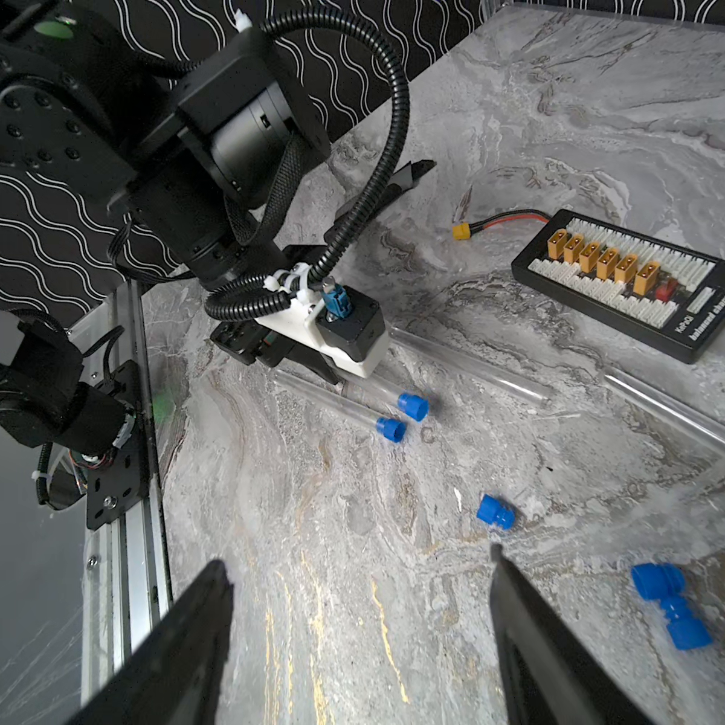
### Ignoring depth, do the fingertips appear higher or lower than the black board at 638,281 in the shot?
Lower

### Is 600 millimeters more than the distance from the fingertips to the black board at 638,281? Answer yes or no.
Yes

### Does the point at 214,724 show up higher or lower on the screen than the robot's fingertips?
Lower

